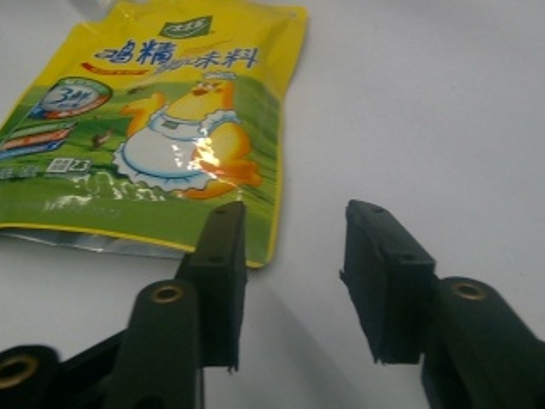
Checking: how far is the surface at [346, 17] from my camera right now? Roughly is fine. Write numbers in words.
Ten inches.
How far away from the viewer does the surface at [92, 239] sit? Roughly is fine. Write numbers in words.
Six inches.
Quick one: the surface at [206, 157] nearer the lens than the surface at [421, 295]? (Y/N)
N.
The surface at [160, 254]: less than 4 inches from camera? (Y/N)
N.
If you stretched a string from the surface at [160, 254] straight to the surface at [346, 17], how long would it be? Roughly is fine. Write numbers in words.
Eight inches.
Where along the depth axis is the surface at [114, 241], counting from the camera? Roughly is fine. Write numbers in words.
Six inches.
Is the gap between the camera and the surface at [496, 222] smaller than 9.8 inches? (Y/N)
Y.
